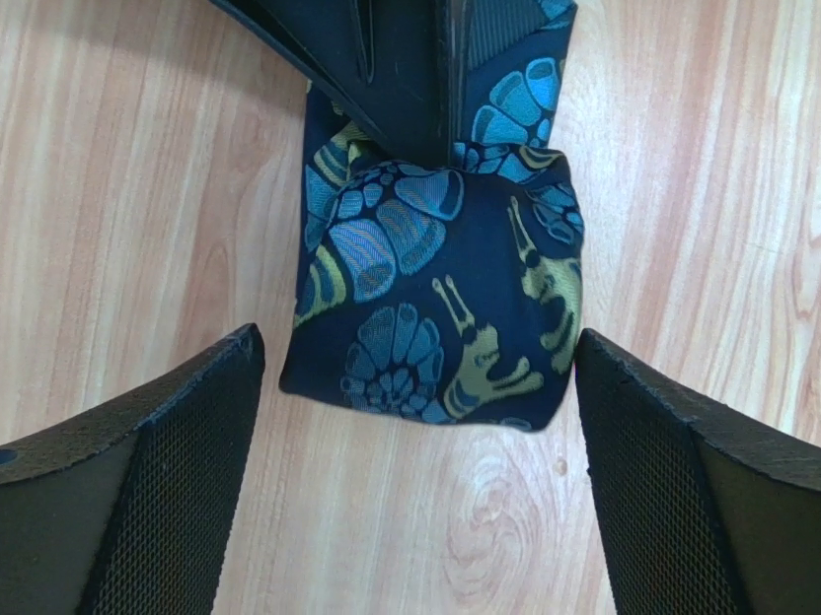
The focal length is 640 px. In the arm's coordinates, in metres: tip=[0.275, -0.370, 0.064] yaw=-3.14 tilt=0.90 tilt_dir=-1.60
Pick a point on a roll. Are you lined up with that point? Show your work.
Roll: pixel (441, 290)
Spot straight below the gripper: (418, 347)
Gap right in the picture ≈ 0.005 m
Gap up in the picture ≈ 0.014 m
Picture right, in the arm's axes = (cos(yaw), sin(yaw)) = (cos(-3.14), sin(-3.14)) = (-1.000, -0.002)
Picture up, in the arm's axes = (-sin(yaw), cos(yaw)) = (0.002, -1.000)
Move = gap right × picture right + gap up × picture up = 0.005 × (-1.000, -0.002) + 0.014 × (0.002, -1.000) = (-0.005, -0.014) m
Goal = tip + move = (0.275, -0.370) + (-0.005, -0.014) = (0.270, -0.384) m
Distance to move = √((-0.005)² + (-0.014)²) = 0.015 m
Lined up (within 0.02 m)? 0.015 < 0.02, so yes
